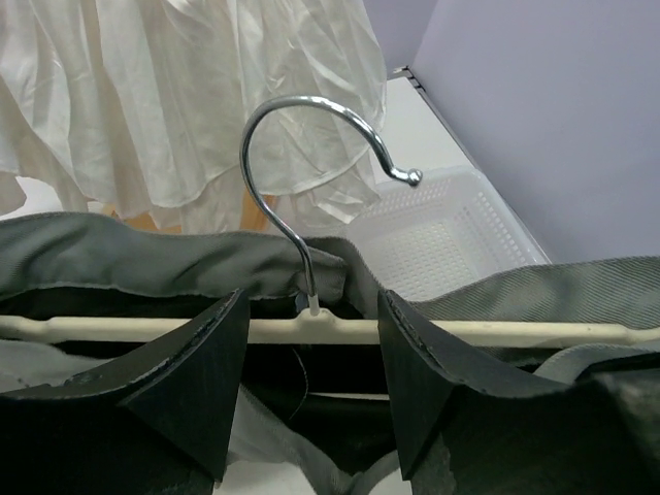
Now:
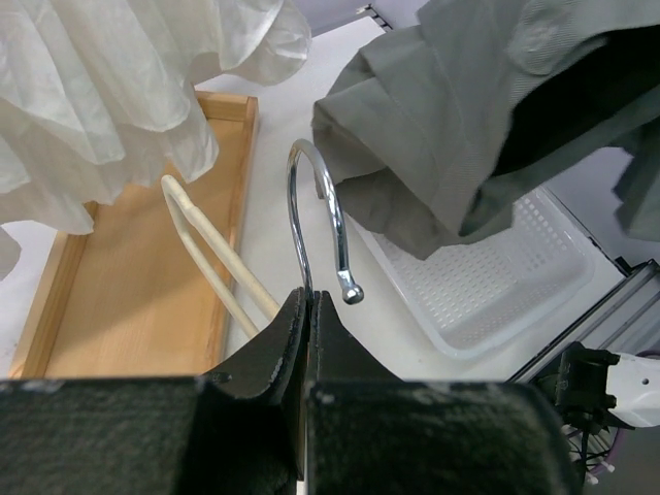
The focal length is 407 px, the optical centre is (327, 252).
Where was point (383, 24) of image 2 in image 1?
[417, 85]
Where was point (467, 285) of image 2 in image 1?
hidden
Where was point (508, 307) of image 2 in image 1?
hidden
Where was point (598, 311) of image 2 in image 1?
hidden
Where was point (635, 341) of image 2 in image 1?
hidden
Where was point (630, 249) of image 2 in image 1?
hidden
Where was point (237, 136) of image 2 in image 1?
hidden
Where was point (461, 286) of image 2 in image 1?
hidden
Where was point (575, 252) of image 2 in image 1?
hidden
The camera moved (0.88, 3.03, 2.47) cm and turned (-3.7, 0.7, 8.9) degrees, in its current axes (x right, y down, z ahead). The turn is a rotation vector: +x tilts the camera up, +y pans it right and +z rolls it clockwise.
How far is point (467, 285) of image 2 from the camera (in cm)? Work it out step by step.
In image 1: hidden, so can't triangulate
Estimated depth: about 62.4 cm
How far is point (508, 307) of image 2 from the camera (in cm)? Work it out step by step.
In image 1: hidden, so can't triangulate
Estimated depth: about 56.4 cm
